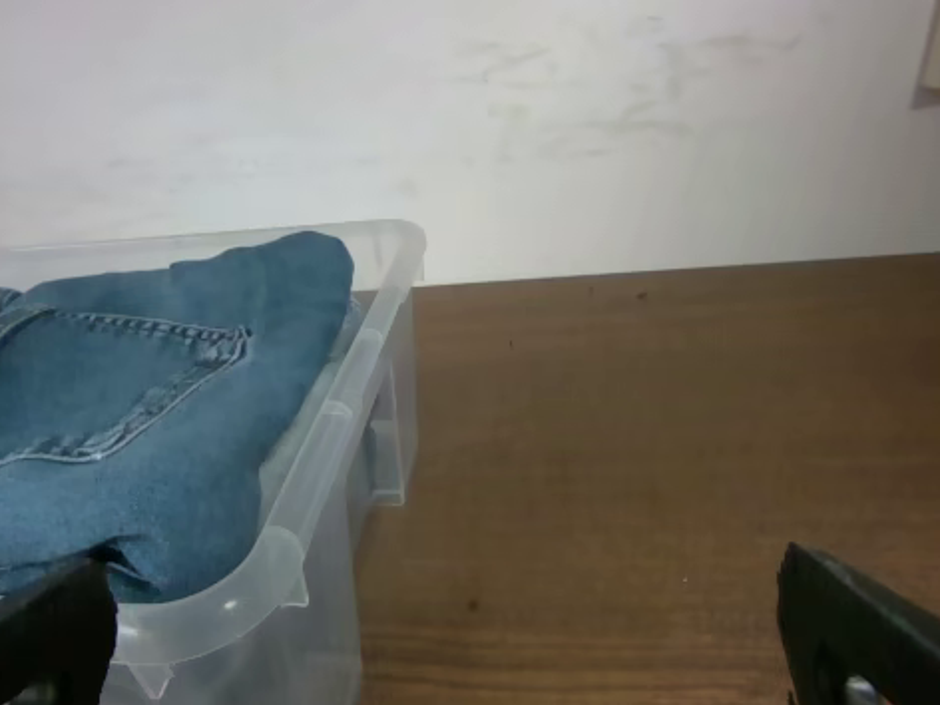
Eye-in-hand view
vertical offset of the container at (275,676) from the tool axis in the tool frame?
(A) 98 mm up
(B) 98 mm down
(B)
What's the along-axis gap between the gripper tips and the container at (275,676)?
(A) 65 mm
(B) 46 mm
(A)
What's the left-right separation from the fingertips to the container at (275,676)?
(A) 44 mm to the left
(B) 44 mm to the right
(A)
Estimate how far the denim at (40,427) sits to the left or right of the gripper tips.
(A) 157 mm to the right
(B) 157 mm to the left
(B)
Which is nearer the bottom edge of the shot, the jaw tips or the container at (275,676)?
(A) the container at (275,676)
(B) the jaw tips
(A)
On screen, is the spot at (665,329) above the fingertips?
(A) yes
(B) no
(A)
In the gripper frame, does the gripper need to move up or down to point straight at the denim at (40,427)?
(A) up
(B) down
(B)
